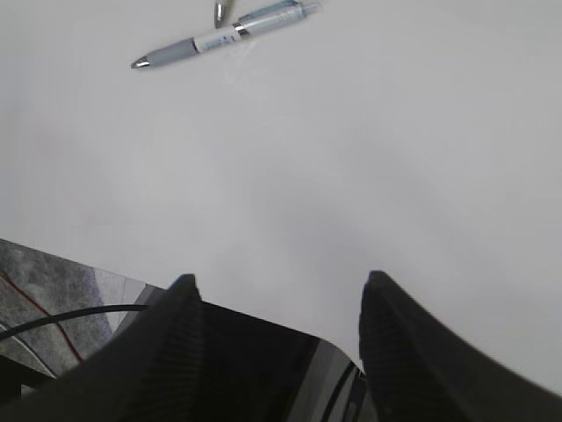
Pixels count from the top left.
How should the jaws travel relative to themselves to get to the blue-grey pen at (287, 12)?
=> right 0.011 m, up 0.063 m, forward 0.233 m
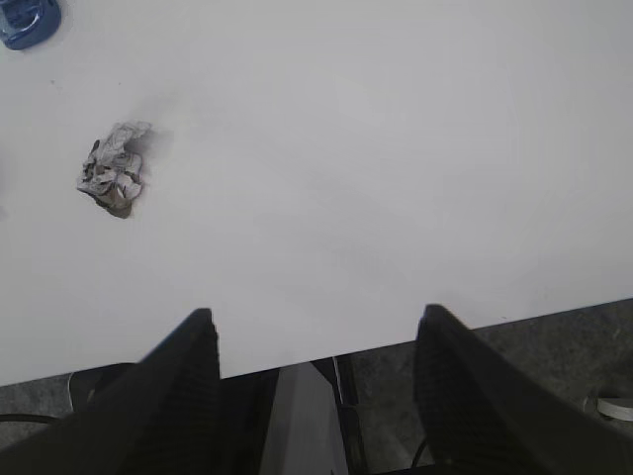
How should the jaws travel relative to themselves to get to the blue translucent pencil sharpener?
=> left 0.172 m, up 0.059 m, forward 0.234 m
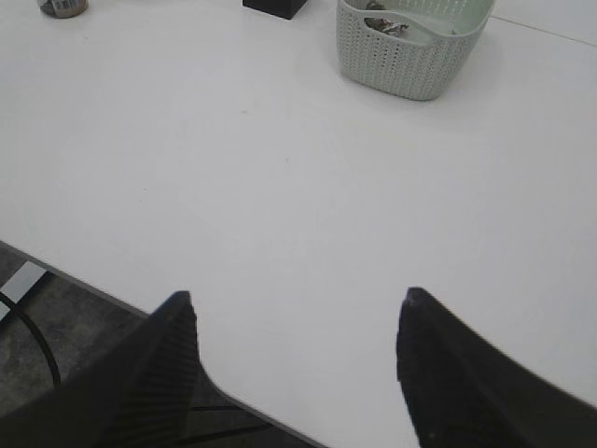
How should the jaws travel relative to themselves to get to the basket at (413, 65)?
=> right 0.129 m, up 0.009 m, forward 0.389 m
